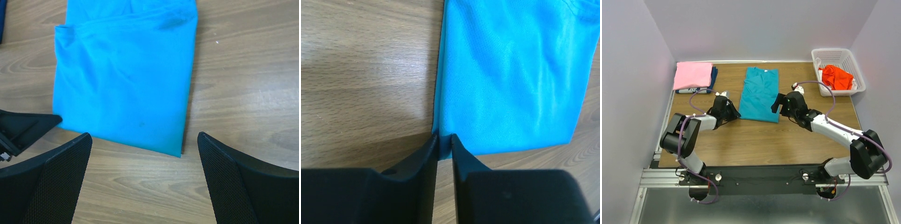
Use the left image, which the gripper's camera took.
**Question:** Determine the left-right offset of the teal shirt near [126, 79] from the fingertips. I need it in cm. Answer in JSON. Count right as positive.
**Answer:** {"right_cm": -2.7}

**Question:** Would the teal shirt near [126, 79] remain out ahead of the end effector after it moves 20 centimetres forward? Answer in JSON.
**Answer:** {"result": false}

